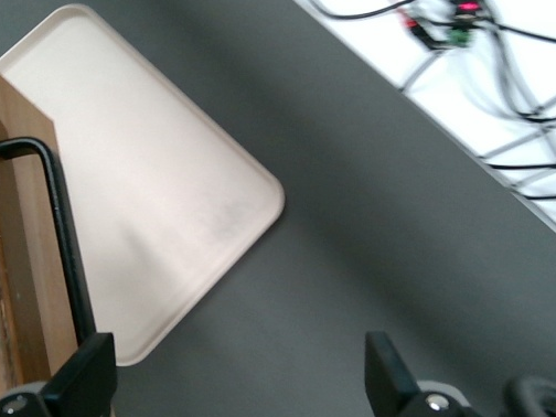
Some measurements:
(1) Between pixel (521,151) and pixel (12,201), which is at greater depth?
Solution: Pixel (521,151)
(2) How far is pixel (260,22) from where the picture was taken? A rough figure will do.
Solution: 54 cm
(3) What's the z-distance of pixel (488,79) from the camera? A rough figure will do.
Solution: 54 cm
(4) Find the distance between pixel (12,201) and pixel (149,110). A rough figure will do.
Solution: 35 cm
